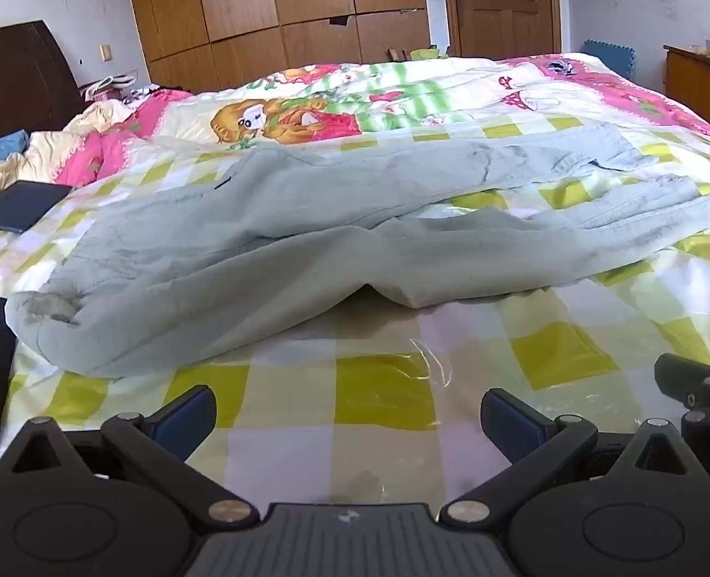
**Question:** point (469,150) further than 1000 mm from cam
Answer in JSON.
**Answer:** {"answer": false}

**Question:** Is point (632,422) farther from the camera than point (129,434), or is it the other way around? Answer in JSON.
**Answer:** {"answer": "point (632,422)"}

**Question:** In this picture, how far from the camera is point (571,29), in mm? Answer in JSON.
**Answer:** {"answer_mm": 2317}

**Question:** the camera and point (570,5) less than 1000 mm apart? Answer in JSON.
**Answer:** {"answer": false}

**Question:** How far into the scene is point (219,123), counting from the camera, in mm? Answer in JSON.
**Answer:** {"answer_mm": 810}

